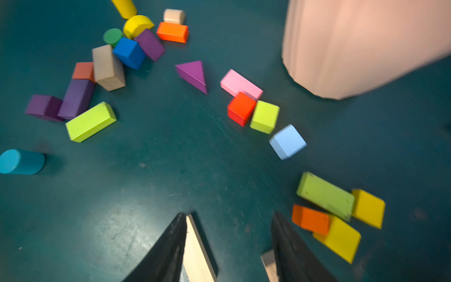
**How far from the tips of my gripper is the purple cube located at (151, 45)? Measure in cm. Digits only.**
28.9

**Should the end effector go left or right so it's aligned with the red block located at (240, 109)?**
right

**For alignment with the pink block located at (234, 83), how should the TCP move sideways and vertically in the tool frame? Measure in cm.**
right by 1.1, up by 4.1

